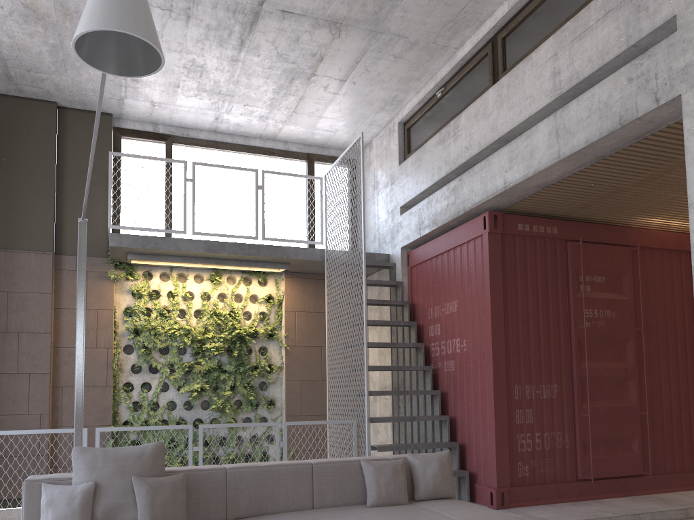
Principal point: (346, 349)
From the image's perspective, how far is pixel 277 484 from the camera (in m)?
4.20

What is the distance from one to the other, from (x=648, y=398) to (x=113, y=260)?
6.81 metres

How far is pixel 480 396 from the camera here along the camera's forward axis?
6383mm

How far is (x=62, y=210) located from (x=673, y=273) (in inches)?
303

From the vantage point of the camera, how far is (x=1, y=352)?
721cm

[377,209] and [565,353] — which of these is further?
[377,209]

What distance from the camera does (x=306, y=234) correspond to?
901cm

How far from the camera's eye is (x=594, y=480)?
6508 millimetres

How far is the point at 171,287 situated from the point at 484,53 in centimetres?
489

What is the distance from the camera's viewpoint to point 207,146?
8574mm

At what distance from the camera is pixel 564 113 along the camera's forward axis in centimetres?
503

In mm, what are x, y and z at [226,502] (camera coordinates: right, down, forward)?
(-823, 1050, 4068)

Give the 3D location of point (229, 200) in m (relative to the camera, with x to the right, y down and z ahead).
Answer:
(-1.71, -2.17, 8.63)

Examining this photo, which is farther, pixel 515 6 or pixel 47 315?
pixel 47 315

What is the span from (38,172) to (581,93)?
6389 millimetres

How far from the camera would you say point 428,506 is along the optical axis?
13.9ft

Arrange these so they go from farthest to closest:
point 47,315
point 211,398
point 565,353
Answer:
point 211,398, point 47,315, point 565,353

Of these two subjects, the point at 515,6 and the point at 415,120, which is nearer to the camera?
the point at 515,6

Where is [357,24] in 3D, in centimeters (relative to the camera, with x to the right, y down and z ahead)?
(11, -338, 618)

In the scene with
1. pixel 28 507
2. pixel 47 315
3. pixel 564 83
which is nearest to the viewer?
pixel 28 507

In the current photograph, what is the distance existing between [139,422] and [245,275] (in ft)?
8.24

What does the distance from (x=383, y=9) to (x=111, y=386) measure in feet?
18.0

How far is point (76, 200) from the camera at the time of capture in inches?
306
